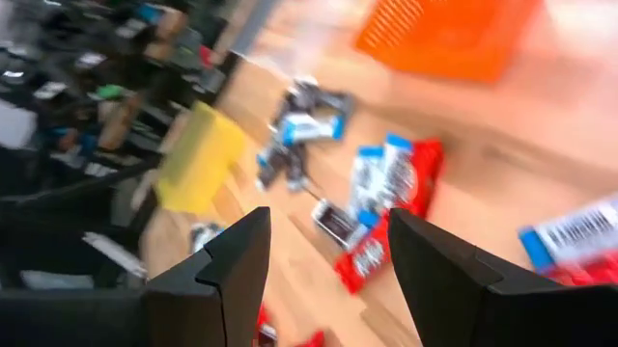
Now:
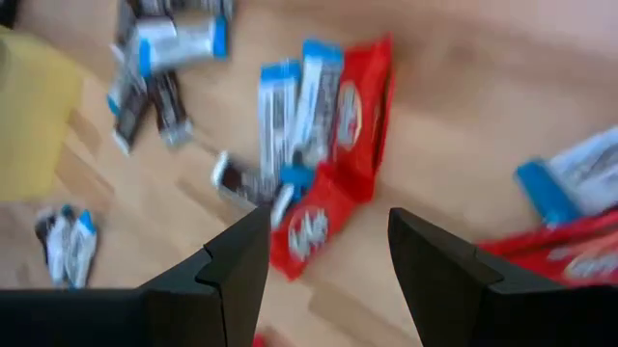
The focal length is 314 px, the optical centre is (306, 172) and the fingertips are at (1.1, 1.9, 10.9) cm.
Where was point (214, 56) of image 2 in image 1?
[332, 137]
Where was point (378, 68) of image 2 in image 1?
[429, 156]
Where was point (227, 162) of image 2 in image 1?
[324, 205]
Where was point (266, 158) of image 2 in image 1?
[351, 205]
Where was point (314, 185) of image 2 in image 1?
[378, 225]
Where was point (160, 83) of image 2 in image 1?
[293, 150]
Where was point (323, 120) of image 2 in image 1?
[391, 185]
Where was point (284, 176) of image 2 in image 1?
[361, 218]
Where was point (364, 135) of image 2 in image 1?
[417, 198]
